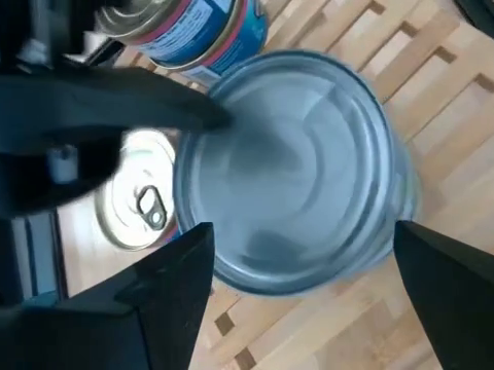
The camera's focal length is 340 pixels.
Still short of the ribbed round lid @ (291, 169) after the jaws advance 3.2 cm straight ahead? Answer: No.
